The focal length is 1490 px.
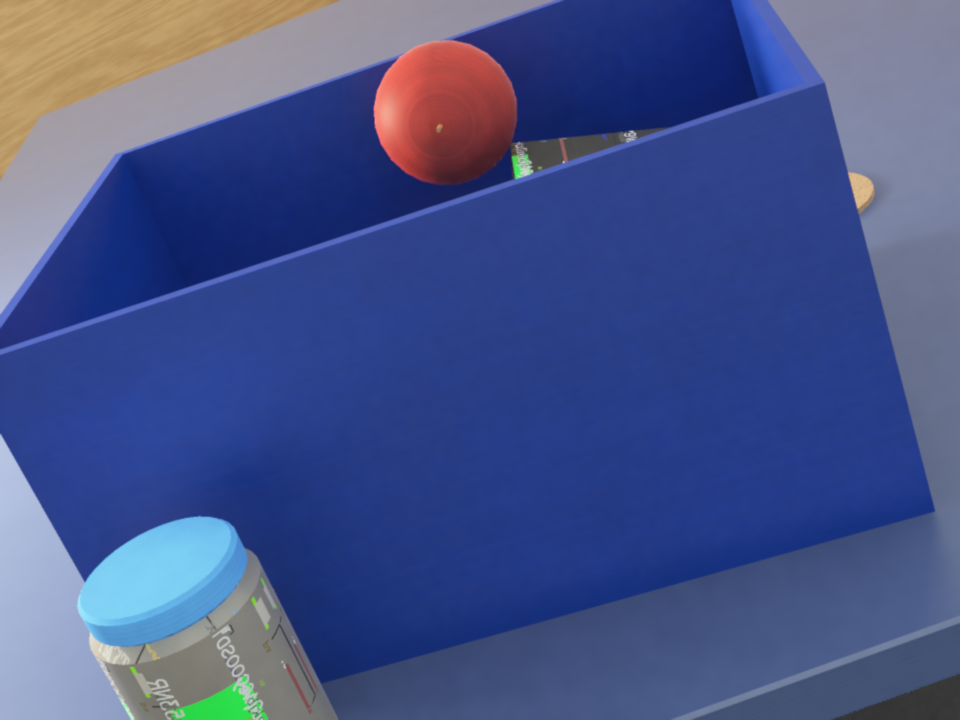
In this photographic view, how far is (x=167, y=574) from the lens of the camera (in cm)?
62.9

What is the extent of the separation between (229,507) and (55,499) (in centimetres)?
8.3

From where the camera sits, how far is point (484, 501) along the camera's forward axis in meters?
0.706

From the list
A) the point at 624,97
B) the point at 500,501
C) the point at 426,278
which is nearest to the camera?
the point at 426,278

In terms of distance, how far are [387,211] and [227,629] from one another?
395mm

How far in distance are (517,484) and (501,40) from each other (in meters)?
0.323

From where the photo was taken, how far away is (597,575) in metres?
0.724

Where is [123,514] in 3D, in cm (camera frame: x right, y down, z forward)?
(-17.0, 7.4, 71.1)

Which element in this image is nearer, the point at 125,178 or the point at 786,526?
the point at 786,526

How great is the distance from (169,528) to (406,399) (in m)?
0.121

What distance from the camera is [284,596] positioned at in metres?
0.732

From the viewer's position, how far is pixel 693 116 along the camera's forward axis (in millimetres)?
923

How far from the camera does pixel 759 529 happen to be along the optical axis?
711 millimetres

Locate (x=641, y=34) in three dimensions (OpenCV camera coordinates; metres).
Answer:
(0.098, -0.197, 0.901)

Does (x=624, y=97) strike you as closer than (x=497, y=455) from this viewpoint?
No

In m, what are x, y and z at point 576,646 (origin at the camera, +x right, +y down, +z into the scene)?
(0.046, 0.136, 0.710)

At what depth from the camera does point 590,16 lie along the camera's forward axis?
896mm

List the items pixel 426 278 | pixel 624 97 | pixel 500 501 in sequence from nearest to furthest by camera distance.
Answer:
1. pixel 426 278
2. pixel 500 501
3. pixel 624 97

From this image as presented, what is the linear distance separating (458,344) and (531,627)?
0.158m

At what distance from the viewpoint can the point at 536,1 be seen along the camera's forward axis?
1886mm

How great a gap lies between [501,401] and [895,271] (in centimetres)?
35.8

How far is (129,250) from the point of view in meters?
0.901
